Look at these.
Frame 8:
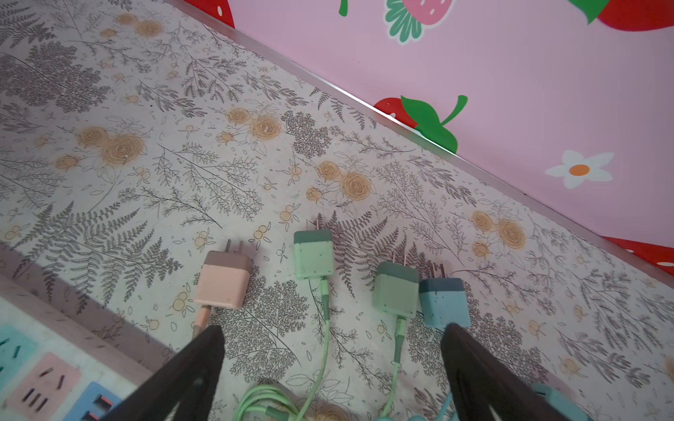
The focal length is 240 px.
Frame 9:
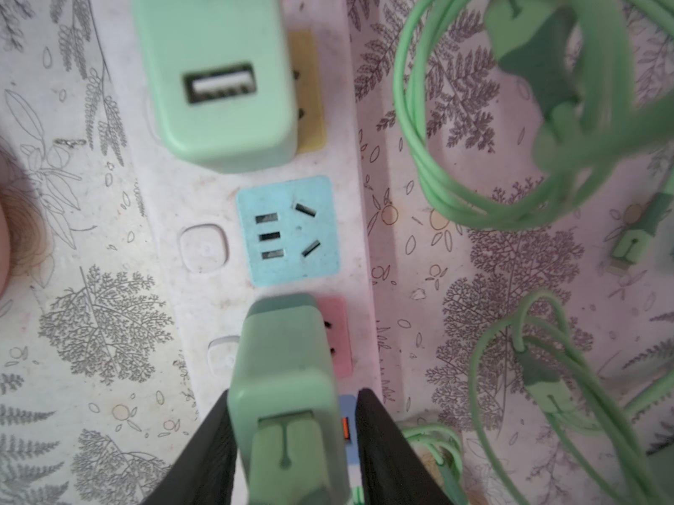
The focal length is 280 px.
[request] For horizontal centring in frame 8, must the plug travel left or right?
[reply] Left.
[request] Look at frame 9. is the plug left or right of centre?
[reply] Left.
